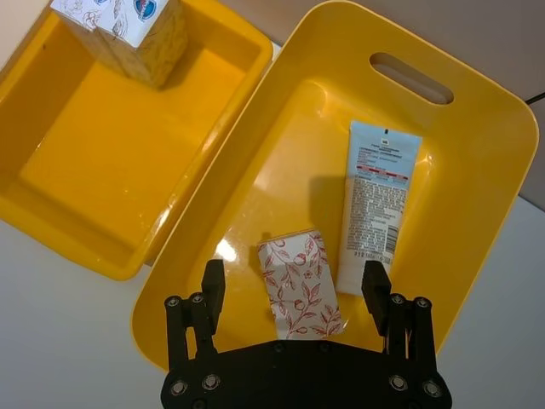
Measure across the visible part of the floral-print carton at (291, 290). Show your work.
Physical size ≈ 6.3 cm
Endpoints: (268, 296), (332, 280)
Size in the image = √((332 − 268)² + (296 − 280)²) = 66 px
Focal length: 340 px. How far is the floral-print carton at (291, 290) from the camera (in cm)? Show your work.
Distance = focal length × physical size / size in the image = 340 × 6.3 / 66 = 32.5 cm
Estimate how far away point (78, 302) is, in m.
0.337
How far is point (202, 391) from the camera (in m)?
0.106
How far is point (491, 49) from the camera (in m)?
0.223
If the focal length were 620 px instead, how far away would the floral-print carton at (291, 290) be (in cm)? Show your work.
Distance = focal length × physical size / size in the image = 620 × 6.3 / 66 = 59.2 cm
